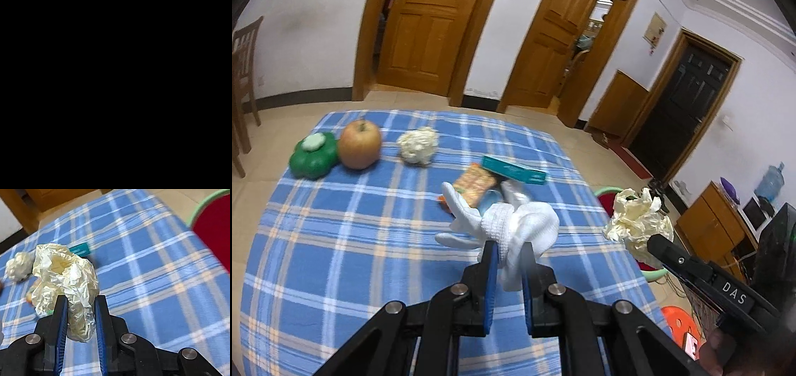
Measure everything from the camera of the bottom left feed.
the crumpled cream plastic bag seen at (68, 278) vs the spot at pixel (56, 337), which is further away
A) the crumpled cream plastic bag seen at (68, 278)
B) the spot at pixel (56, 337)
A) the crumpled cream plastic bag seen at (68, 278)
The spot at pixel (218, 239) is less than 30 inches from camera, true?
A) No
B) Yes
B) Yes
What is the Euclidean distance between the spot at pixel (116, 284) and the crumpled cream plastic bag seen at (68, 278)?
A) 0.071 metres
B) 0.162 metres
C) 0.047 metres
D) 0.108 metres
B) 0.162 metres
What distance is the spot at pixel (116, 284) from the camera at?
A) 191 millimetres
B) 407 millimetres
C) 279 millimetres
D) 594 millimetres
C) 279 millimetres
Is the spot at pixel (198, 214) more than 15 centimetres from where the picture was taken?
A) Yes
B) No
A) Yes
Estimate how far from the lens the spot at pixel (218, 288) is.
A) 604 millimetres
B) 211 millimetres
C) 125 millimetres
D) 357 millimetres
B) 211 millimetres
